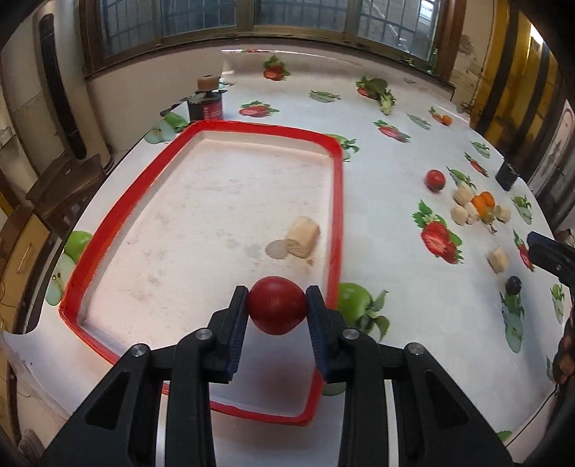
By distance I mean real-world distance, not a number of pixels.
Going straight from the point at 93,240 to the point at 116,210 covers 39 millimetres.
In this image, the depth of the point at 414,223 is roughly 221 millimetres.
The range from the camera to the point at 93,240 is 148 millimetres.
Between the point at 135,126 and the point at 197,257, the one that lies farther from the camera is the point at 135,126.
The point at 241,271 lies at roughly 174 millimetres from the camera.
